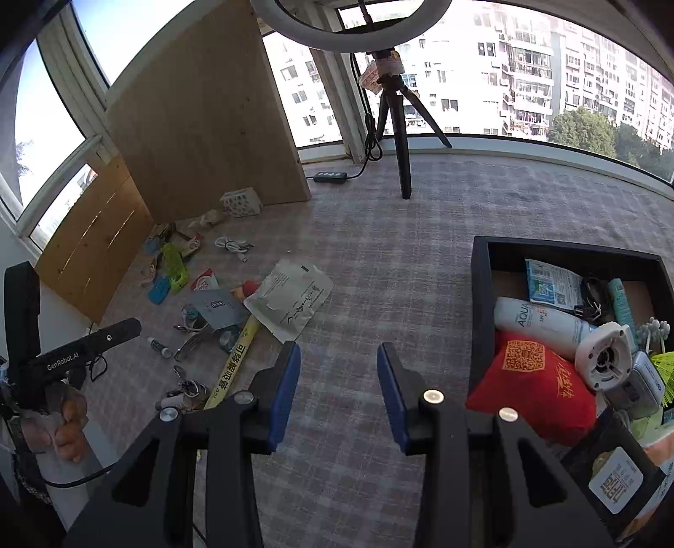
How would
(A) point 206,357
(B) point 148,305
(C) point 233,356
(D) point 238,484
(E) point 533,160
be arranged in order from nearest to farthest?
1. (D) point 238,484
2. (C) point 233,356
3. (A) point 206,357
4. (E) point 533,160
5. (B) point 148,305

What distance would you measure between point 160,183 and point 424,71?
0.637 m

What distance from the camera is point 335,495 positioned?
0.595 ft

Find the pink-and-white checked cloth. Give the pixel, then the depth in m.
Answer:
[400,261], 0.310 m

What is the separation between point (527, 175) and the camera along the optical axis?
0.329 m

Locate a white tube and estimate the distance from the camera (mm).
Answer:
[535, 323], 190 mm

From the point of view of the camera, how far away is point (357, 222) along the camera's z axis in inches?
14.62

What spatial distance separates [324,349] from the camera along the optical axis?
0.275 meters

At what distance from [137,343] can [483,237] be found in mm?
578

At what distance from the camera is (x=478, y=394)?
157 millimetres

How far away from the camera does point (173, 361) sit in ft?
1.076

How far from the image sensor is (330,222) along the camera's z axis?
1.276 ft

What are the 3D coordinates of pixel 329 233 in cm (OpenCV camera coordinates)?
(-1.3, -6.9, 37.6)

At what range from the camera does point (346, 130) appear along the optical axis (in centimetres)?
41.2

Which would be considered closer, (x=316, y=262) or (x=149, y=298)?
(x=316, y=262)

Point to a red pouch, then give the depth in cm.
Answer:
(531,392), 13.2 cm

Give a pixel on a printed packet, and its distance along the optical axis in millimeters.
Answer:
(552, 285), 204 millimeters

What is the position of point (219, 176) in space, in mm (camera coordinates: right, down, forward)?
(-236, -209, 450)

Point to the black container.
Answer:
(480, 304)

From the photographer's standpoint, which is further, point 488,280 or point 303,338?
point 303,338

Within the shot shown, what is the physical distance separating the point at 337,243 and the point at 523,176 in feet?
1.110

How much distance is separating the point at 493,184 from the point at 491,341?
0.927ft

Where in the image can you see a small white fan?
(603, 358)
